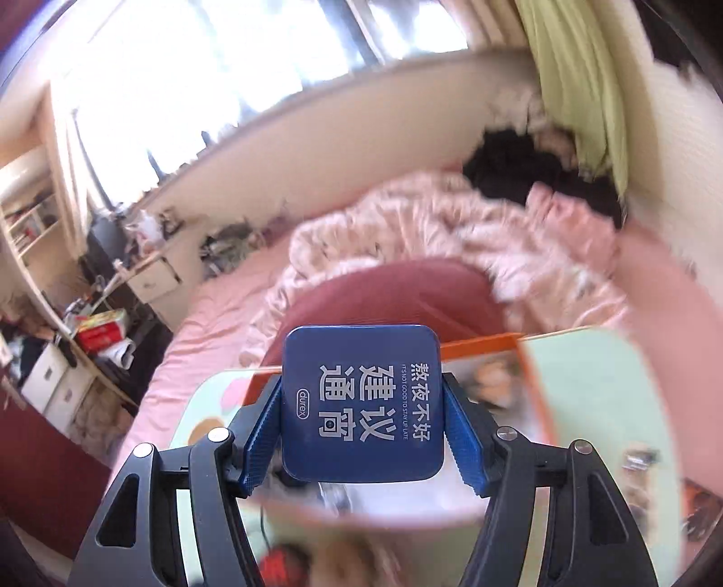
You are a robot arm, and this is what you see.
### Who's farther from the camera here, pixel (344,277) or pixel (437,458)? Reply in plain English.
Of the pair pixel (344,277) and pixel (437,458), the one farther out is pixel (344,277).

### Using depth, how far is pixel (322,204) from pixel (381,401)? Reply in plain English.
The direct distance between pixel (322,204) and pixel (381,401) works out to 1286 mm.

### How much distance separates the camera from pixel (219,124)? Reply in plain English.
The distance between the lens and pixel (219,124) is 1032 mm.

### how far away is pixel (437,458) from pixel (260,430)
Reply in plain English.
distance from pixel (260,430) to pixel (437,458) is roughly 65 mm

